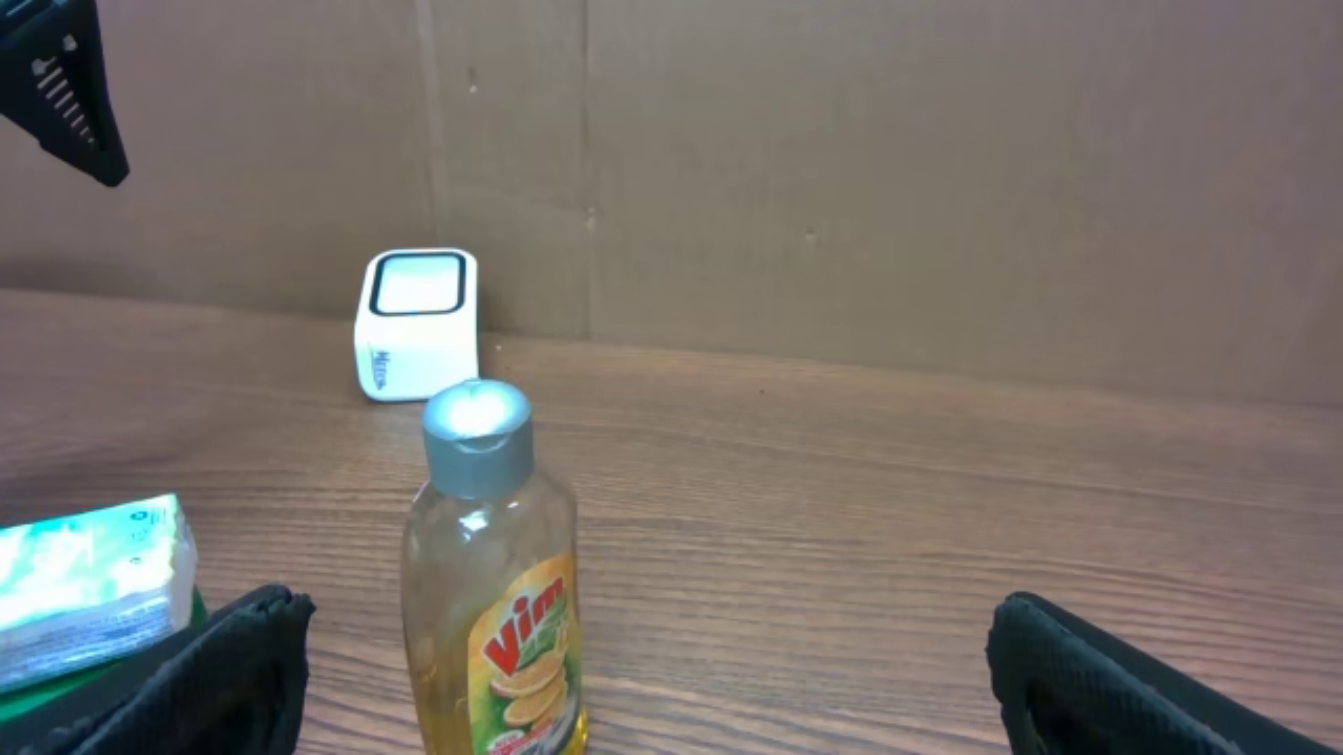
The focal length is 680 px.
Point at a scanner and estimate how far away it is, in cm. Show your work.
Position in the image: (420, 321)
Opposite edges: (355, 326), (477, 324)
Apparent size = sqrt((477 - 355)**2 + (326 - 324)**2) = 122 px
True size ~ 8.9 cm
Distance = focal length * true size / apparent size = 680 * 8.9 / 122 = 49.6 cm
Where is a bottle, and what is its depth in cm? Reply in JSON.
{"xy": [494, 577], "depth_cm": 19.9}
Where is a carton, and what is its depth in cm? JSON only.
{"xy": [95, 592], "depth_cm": 19.7}
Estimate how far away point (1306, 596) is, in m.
0.367
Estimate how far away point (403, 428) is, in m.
0.494
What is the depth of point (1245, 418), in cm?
54.8
